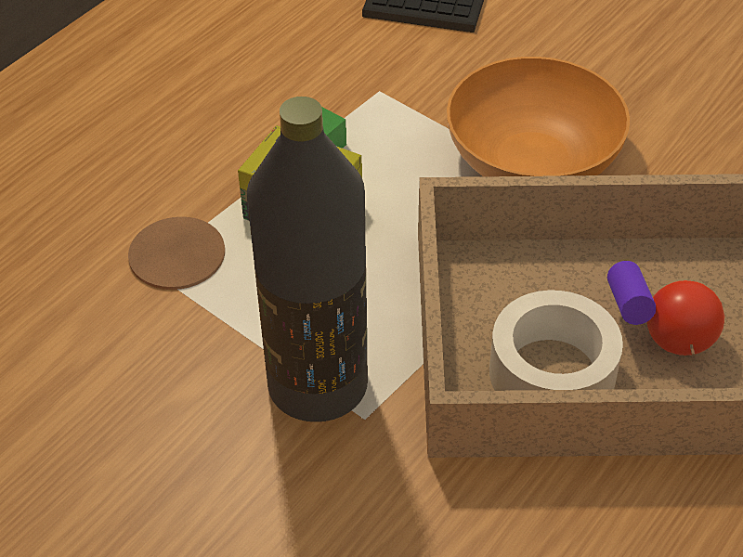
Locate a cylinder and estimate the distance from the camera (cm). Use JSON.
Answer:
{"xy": [631, 292], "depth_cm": 112.1}

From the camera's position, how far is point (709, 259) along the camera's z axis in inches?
48.62

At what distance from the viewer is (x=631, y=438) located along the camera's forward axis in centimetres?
107.2

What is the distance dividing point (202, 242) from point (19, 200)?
0.651 feet

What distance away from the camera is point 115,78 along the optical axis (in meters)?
1.426

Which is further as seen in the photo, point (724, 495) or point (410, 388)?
point (410, 388)

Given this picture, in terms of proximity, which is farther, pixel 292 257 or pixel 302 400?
pixel 302 400

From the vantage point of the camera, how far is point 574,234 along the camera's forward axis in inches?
49.17

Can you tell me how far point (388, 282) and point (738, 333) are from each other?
321 mm

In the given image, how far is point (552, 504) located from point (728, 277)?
1.010ft

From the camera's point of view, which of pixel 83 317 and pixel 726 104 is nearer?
pixel 83 317

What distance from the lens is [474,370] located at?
3.766 ft

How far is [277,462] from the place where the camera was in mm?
1089

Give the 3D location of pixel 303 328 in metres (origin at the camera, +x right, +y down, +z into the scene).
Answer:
(-0.054, 0.039, 1.023)

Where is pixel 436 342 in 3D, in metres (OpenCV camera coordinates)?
(0.053, 0.053, 1.077)

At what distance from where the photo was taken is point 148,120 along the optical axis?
138.0 cm

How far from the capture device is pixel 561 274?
1.224m

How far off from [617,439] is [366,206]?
1.189ft
